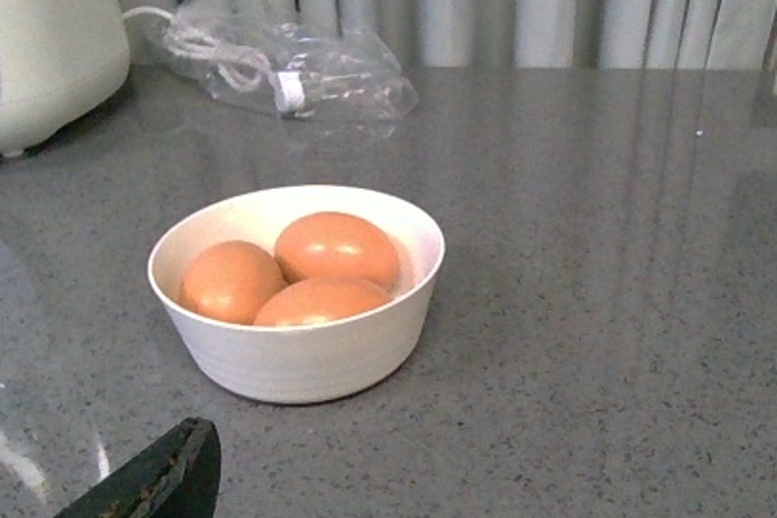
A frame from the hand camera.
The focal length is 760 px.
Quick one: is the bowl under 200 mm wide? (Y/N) Y
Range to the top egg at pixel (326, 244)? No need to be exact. 328 mm
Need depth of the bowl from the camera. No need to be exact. 271 mm
